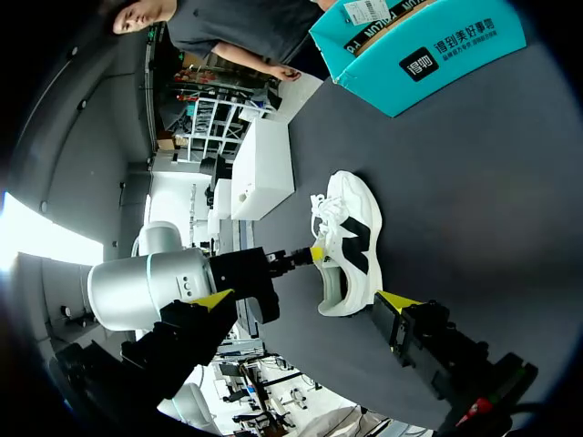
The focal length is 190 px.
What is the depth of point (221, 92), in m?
2.43
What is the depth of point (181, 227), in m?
4.02
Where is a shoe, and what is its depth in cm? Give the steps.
Position in the image: (349, 213)
Edge pixels: (314, 244), (375, 243)
Span in the image = √((375 - 314)² + (244 - 243)²) = 61 px
True span ≈ 11.6 cm
Depth = focal length · true span / span in the image = 190 · 11.6 / 61 = 36.1 cm
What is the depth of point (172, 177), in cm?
408.2
